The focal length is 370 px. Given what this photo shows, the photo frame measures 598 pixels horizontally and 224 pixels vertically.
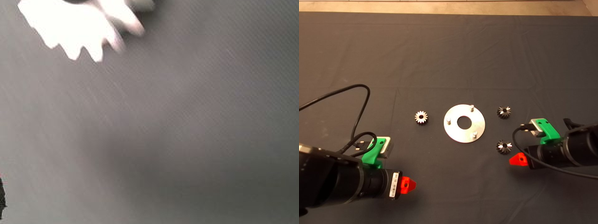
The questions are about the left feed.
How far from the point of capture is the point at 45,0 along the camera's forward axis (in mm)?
113

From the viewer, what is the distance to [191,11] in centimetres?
12.8

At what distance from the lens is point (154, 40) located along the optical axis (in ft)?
0.44

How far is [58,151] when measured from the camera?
0.15 m

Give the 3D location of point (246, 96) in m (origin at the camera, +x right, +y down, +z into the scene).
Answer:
(0.036, -0.006, 0.136)

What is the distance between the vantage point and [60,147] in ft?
0.51

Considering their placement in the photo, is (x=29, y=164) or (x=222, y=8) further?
(x=29, y=164)

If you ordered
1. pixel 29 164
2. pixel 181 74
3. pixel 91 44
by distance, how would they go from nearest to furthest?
pixel 91 44, pixel 181 74, pixel 29 164

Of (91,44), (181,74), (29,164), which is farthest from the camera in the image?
(29,164)

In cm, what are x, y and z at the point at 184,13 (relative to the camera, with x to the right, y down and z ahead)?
(1.2, -3.5, 12.8)

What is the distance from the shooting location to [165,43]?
13.3cm

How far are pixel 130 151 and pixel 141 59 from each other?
3.9cm

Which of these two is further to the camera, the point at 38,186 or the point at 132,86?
the point at 38,186

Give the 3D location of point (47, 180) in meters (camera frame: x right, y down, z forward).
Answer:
(-0.045, 0.030, 0.161)

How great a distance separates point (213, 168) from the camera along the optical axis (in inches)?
5.87

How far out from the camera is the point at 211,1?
0.412ft

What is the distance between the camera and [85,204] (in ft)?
0.53

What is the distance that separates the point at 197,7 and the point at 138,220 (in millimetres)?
94

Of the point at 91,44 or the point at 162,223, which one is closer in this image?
the point at 91,44

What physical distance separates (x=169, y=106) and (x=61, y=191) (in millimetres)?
63

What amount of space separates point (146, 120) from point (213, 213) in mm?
50

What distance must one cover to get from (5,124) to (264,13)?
11.2 centimetres
